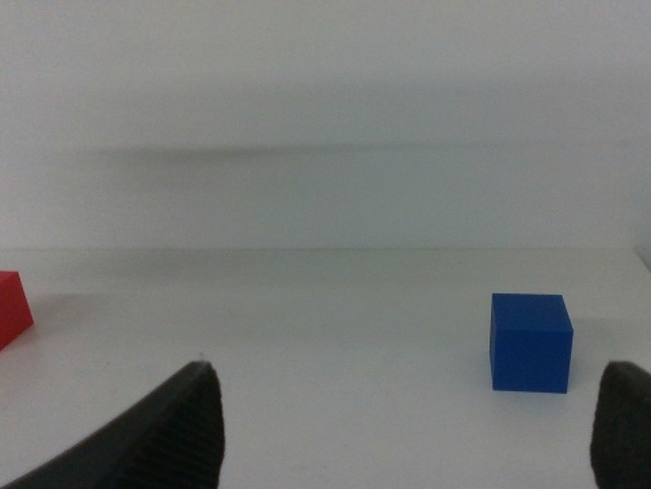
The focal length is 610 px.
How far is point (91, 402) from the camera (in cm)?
43.4
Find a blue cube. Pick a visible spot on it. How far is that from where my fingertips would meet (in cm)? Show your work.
Where the fingertips would meet: pixel (404, 413), depth ≈ 11.9 cm
Blue cube: pixel (530, 325), depth ≈ 41.3 cm
Forward = object depth - fingertip depth = 41.3 - 11.9 = 29.4 cm
Right of the fingertips ≈ 10.3 cm
Down from the fingertips ≈ 2.0 cm
Distance = sqrt(forward^2 + right^2 + down^2) = sqrt(29.4^2 + 10.3^2 + 2.0^2) = 31.2 cm
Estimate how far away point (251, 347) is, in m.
0.496
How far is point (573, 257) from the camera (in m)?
0.634
